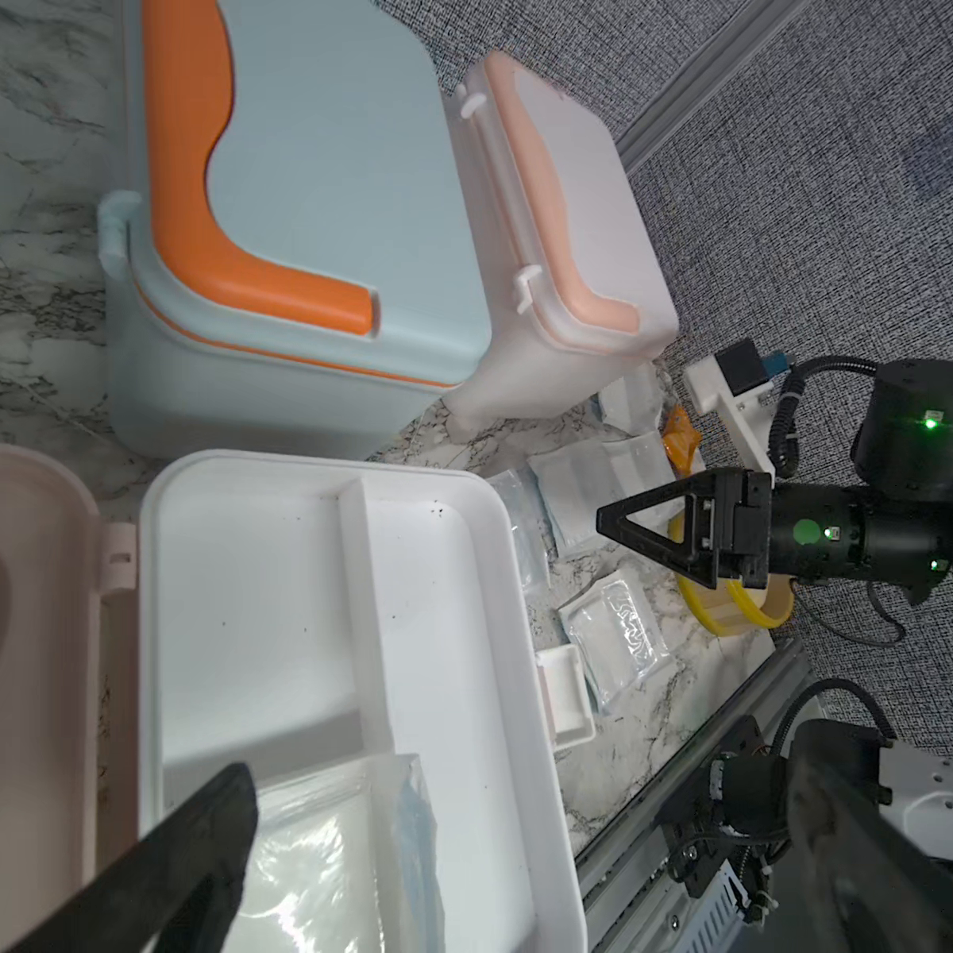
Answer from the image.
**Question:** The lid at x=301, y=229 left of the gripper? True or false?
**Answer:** true

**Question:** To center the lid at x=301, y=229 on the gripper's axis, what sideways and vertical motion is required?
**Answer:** left by 0.083 m / up by 0.078 m

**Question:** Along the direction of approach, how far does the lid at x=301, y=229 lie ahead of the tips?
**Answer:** about 0.169 m

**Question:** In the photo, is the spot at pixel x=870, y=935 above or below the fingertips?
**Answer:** below

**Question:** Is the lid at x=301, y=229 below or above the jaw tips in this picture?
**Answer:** above

